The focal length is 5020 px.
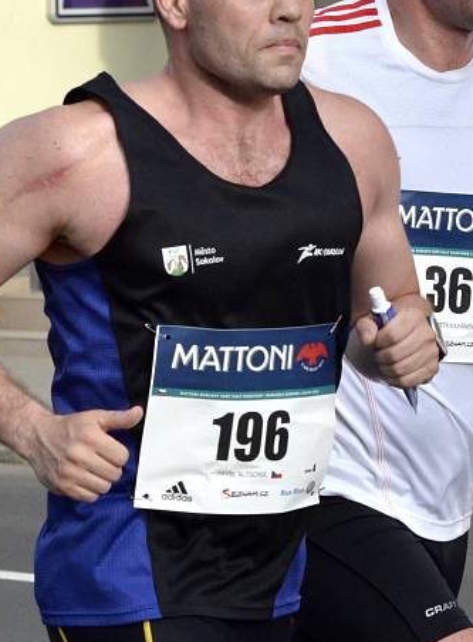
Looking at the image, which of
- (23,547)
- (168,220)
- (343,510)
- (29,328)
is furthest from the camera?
(29,328)

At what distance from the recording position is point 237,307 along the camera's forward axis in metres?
7.44

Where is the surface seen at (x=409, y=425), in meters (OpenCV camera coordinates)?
(0.32, 0.19, 9.16)

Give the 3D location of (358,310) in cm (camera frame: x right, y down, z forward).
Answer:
(20, -2, 813)

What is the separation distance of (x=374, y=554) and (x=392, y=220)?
811mm

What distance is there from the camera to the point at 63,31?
32.4 m

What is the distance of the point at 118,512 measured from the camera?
24.6 ft

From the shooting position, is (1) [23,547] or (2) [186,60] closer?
(2) [186,60]

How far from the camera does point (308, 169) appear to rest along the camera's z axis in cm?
763

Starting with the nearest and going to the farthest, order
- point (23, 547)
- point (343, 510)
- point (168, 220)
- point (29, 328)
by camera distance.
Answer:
point (168, 220), point (343, 510), point (23, 547), point (29, 328)

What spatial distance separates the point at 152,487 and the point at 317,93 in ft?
2.90

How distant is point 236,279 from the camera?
7.39 metres

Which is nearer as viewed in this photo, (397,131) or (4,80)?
(397,131)

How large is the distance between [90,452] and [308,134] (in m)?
0.95

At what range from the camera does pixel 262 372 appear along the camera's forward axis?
24.9ft

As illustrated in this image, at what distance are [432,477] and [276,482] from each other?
146 cm

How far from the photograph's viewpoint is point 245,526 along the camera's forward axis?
7.64m

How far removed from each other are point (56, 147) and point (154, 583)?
67cm

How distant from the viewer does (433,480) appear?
915 cm

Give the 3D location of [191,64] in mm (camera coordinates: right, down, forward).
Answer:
(-69, -391, 7661)

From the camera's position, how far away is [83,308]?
7.48m

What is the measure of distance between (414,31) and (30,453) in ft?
8.01

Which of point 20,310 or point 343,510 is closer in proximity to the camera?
point 343,510
